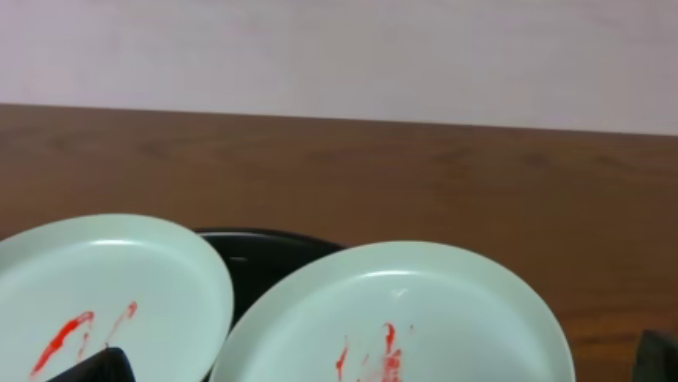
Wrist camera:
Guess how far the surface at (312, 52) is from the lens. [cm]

59.2 cm.

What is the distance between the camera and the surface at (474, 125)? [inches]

23.5 in.

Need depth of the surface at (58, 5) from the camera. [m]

0.618 m.

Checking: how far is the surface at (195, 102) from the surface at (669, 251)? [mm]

540 mm.

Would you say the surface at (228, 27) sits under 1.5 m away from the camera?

Yes.

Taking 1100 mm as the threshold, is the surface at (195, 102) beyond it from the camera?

No.

